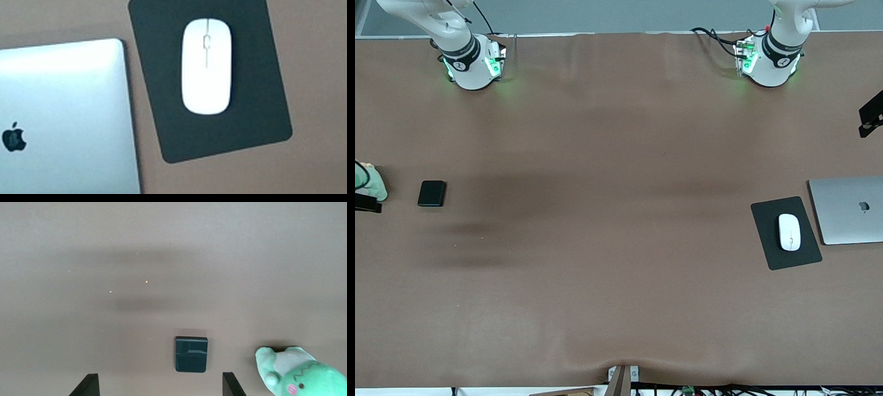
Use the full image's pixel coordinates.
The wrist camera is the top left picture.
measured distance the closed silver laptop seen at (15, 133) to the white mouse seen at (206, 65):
25.5cm
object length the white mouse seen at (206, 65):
11.4cm
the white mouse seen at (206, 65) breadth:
6.0cm
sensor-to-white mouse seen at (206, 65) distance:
60.9cm
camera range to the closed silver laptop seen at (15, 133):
64.1cm
